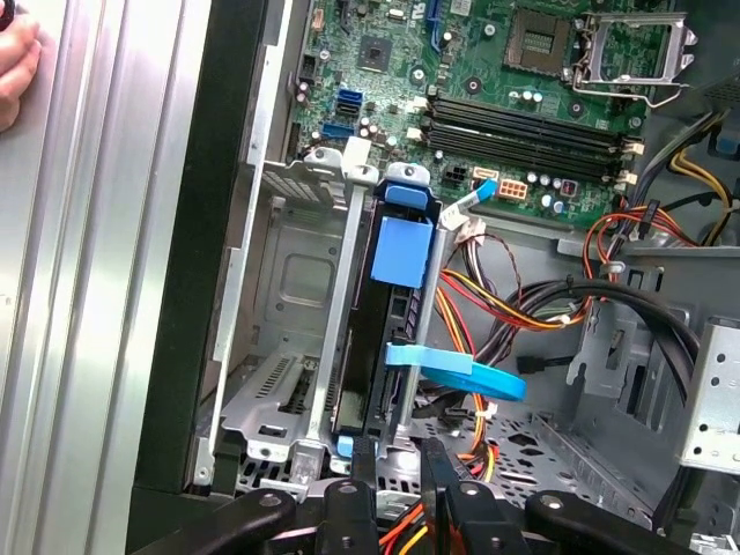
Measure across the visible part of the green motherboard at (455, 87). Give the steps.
Physical size ≈ 24.6 cm
Endpoints: (302, 63), (644, 117)
Size in pixels = √((644 - 302)² + (117 - 63)²) = 346 px
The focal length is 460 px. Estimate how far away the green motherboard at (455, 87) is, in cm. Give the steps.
Distance from the camera = focal length × physical size / size in pixels = 460 × 24.6 / 346 = 32.7 cm
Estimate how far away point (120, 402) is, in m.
0.351
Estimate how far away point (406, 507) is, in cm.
18.3
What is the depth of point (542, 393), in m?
0.354
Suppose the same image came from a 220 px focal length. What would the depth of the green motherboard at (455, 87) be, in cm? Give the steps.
Distance from the camera = focal length × physical size / size in pixels = 220 × 24.6 / 346 = 15.6 cm
